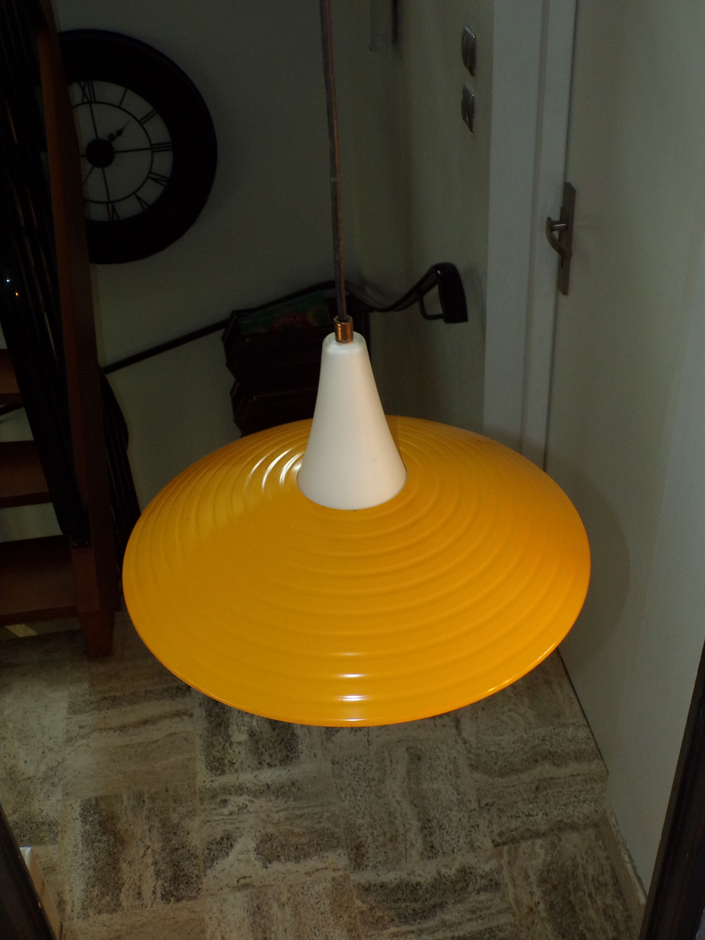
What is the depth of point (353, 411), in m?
0.703
